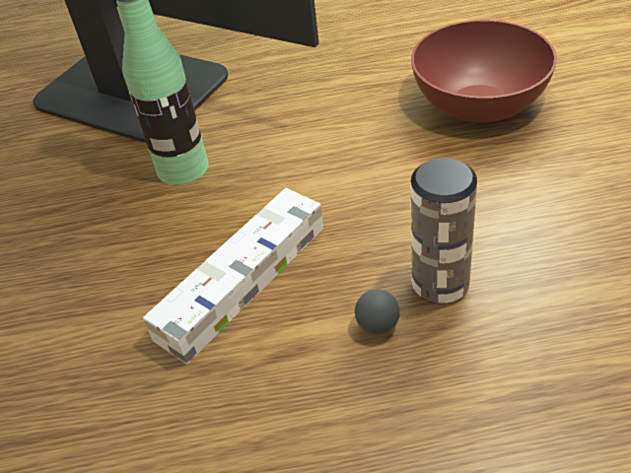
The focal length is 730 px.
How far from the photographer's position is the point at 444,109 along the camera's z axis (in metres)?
0.816

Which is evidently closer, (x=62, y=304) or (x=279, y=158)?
(x=62, y=304)

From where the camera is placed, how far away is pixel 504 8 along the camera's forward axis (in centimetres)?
101.5

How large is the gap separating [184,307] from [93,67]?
423 millimetres

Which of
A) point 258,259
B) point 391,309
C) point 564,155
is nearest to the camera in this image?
point 391,309

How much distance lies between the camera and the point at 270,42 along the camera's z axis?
1014 mm

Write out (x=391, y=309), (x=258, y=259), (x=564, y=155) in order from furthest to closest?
(x=564, y=155) > (x=258, y=259) > (x=391, y=309)

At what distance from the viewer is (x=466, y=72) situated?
897mm

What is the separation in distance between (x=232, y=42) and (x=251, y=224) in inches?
16.14

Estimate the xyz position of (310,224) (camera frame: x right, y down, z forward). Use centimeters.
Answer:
(-0.5, -1.2, 72.2)

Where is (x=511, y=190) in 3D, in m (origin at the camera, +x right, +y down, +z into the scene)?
(0.203, -0.048, 0.760)

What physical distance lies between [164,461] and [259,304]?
0.169 meters

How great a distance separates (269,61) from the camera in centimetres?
98.1

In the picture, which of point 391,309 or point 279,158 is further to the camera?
point 279,158

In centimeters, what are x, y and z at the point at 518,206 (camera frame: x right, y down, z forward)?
(20.6, -3.1, 74.3)

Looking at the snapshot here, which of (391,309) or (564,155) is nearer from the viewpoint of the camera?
(391,309)

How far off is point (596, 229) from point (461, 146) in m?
0.180

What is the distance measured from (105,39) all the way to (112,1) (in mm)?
47

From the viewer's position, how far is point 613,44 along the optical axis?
36.47 inches

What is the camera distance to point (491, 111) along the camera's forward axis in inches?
30.99

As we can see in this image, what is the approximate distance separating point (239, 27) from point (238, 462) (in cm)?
45.6

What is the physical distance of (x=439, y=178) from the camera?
585 millimetres

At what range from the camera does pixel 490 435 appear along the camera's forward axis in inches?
22.48
